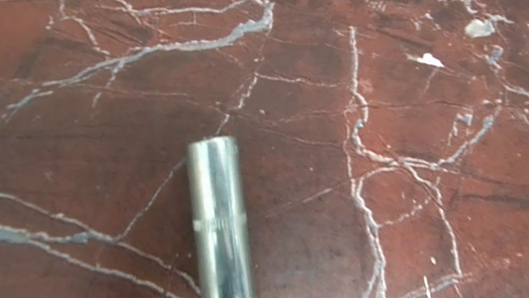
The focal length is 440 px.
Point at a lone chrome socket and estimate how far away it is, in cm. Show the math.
Position in the image: (221, 224)
Endpoints: (193, 227), (246, 221)
Span in pixels = sqrt((246 - 193)**2 + (227 - 221)**2) = 53 px
Actual span ~ 1.6 cm
Distance = focal length * actual span / span in pixels = 440 * 1.6 / 53 = 13.3 cm
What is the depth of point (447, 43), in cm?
17.2
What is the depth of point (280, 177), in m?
0.153
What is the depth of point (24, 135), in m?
0.138
